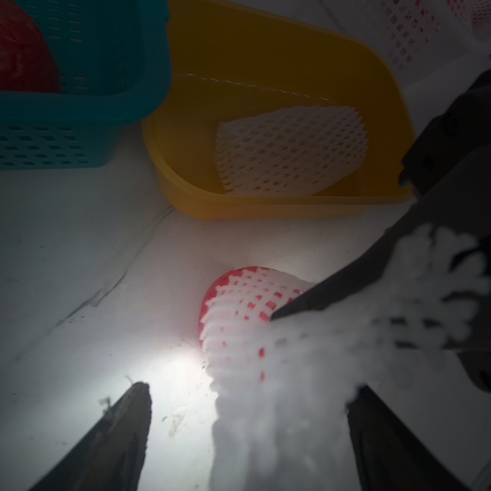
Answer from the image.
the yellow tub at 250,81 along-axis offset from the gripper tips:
26.1cm.
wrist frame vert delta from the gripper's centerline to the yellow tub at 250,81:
9.8cm up.
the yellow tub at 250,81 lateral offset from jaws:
0.3cm to the left.
